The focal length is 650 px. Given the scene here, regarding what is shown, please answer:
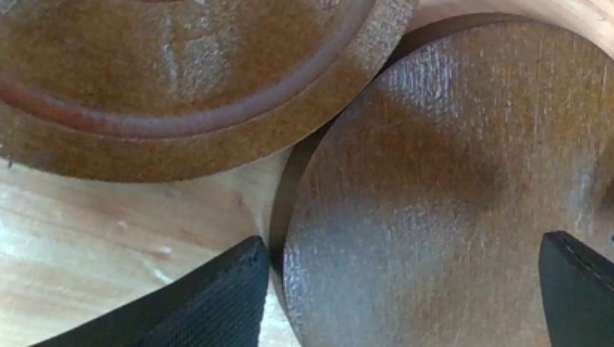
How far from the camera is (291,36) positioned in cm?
13.1

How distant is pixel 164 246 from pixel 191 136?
30 millimetres

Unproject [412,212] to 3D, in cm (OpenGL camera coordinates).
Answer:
(2.6, -0.9, -15.3)

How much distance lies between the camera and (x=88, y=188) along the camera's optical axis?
0.139m

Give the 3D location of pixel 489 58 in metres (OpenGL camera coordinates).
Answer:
(0.042, 0.027, -0.145)

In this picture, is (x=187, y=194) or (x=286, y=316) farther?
(x=286, y=316)

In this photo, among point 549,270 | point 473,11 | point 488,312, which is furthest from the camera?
point 488,312

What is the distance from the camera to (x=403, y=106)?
0.468 feet

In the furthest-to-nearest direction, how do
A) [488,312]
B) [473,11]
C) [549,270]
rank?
[488,312] > [473,11] > [549,270]

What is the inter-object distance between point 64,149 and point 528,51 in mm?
102

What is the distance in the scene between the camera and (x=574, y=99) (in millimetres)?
156

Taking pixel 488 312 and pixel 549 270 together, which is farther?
pixel 488 312

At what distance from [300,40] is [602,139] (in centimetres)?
8.8

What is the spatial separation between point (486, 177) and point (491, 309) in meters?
0.040

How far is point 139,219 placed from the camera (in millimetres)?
144

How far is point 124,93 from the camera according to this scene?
0.125 metres

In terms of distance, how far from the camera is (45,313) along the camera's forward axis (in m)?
0.146

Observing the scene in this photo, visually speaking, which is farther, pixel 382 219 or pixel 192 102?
pixel 382 219

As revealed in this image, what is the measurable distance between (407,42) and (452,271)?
0.061 m

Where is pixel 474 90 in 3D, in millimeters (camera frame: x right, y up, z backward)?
(39, 20, -146)

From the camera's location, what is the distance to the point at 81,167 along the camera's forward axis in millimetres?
125

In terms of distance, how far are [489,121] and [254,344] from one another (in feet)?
0.243

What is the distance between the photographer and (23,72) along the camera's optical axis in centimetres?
11.8
